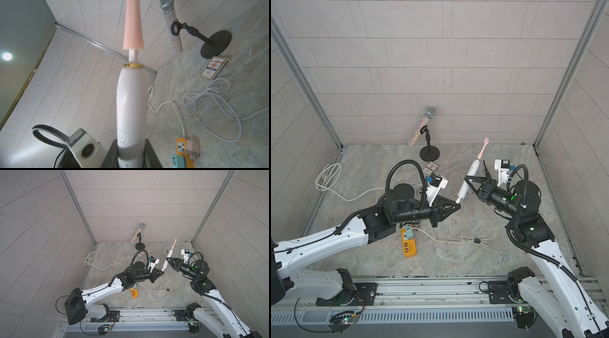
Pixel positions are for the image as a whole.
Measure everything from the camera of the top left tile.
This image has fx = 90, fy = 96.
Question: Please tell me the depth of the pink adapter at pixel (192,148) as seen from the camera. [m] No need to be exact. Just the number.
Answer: 0.34

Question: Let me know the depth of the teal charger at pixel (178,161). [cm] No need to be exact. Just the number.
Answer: 33

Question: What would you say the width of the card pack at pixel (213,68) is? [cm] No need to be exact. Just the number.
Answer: 6

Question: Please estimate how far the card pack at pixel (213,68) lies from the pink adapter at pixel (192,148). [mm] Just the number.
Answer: 300

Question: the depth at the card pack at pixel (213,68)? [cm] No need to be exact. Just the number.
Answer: 38

